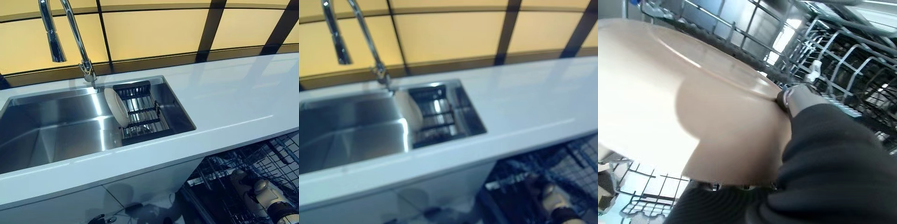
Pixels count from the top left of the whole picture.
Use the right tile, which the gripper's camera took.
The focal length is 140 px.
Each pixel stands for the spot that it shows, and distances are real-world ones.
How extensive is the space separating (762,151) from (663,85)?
0.065m

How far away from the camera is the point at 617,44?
0.075 meters

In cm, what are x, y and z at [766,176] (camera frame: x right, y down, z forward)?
(1.4, 3.8, 8.6)

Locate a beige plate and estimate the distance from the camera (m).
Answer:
[668, 93], 0.072 m

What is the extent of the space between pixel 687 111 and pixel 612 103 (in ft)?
0.106

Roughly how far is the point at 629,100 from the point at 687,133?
0.099ft

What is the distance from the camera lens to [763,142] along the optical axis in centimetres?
8.8

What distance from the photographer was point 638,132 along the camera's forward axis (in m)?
0.069

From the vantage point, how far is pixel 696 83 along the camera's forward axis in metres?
0.078

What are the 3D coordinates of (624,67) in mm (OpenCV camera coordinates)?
(-58, -23, 70)

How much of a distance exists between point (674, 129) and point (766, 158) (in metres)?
0.055

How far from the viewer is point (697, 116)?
0.076m

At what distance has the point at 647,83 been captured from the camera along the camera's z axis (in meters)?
0.070

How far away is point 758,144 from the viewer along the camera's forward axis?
8.6 cm

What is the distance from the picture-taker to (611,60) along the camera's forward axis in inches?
2.74
